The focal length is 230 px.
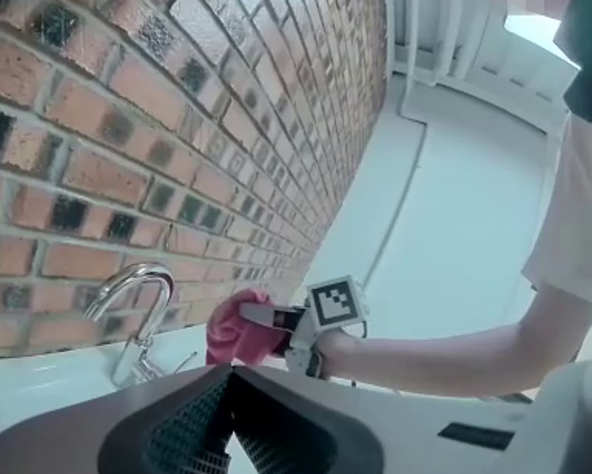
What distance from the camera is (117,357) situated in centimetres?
31.4

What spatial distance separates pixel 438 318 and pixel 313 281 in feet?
2.836

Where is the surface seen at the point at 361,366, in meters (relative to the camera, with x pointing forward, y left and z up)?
(0.301, -0.097, -0.176)

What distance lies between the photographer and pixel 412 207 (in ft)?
5.133

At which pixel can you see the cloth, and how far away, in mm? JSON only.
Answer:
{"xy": [236, 328], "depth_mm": 358}

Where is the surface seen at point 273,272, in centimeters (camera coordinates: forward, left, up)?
(98.8, 9.3, -15.2)

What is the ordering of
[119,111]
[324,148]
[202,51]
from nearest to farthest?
[119,111], [202,51], [324,148]

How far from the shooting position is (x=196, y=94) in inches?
11.37

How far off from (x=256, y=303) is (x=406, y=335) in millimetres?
1445

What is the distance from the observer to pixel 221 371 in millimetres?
90

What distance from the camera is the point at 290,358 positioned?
324 millimetres

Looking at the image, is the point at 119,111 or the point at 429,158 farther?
the point at 429,158

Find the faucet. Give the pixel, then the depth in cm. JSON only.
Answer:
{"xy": [156, 314], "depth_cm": 30.5}

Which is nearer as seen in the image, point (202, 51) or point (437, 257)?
point (202, 51)

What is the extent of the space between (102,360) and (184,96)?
1.515ft

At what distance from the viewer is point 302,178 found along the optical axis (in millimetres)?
803

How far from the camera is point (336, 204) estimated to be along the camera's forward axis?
151.1 cm

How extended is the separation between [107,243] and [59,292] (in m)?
0.098

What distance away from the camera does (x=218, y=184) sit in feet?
1.380
